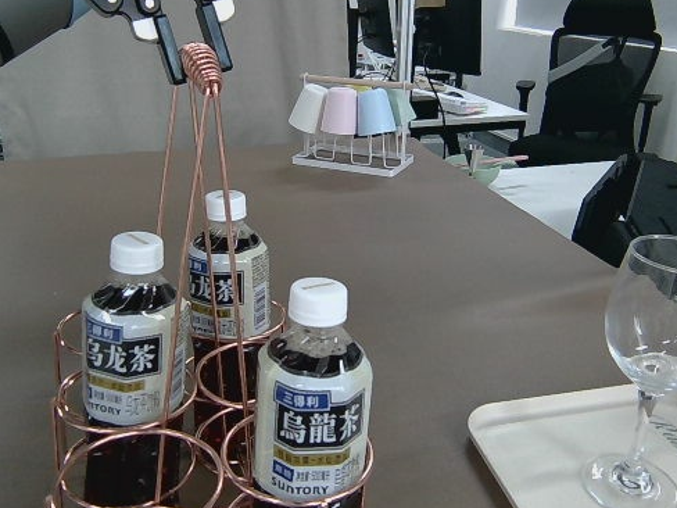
<question>Is the surface at [441, 3] further back in the scene than the surface at [439, 265]? Reply YES or NO.</question>
<answer>YES.</answer>
<question>Is the surface at [135, 175] or the surface at [330, 43] the nearer one?</question>
<answer>Of the surface at [135, 175] and the surface at [330, 43], nearest the camera position is the surface at [135, 175].</answer>
<question>Along the camera's depth axis, how much farther is the surface at [448, 179] than the surface at [0, 442]? I need it in cm.</question>
<answer>The depth of the surface at [448, 179] exceeds that of the surface at [0, 442] by 69 cm.</answer>
<question>Quick one: depth of the surface at [648, 418]? I need it in cm.</question>
<answer>The image puts the surface at [648, 418] at a depth of 48 cm.</answer>
<question>Work out how far the surface at [648, 418] is from the surface at [441, 3]. I need it in cm.</question>
<answer>The surface at [648, 418] and the surface at [441, 3] sit about 201 cm from each other.</answer>
